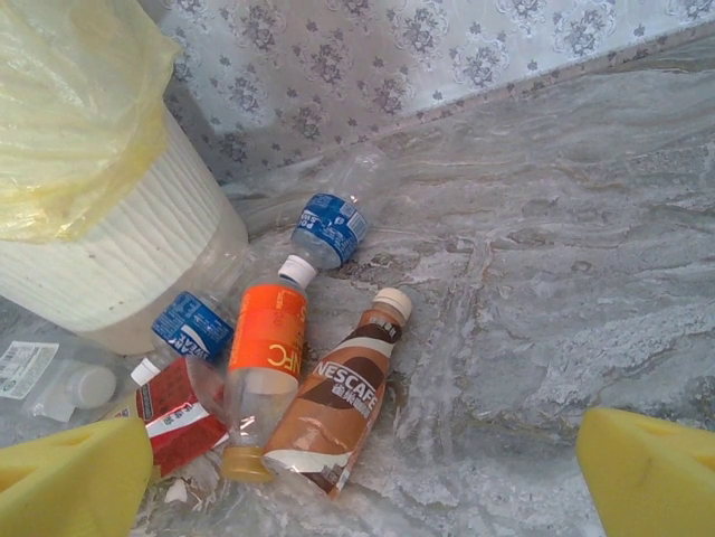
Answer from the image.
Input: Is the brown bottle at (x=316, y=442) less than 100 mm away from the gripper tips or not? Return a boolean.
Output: False
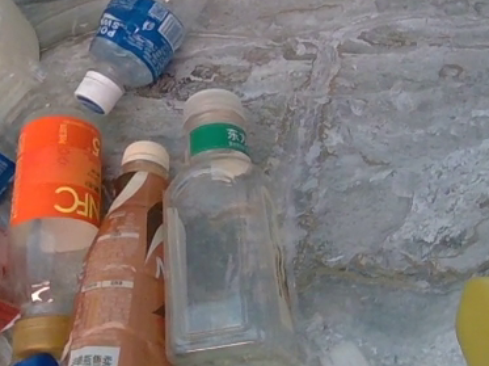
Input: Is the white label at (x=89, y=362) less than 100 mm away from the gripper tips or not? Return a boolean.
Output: False
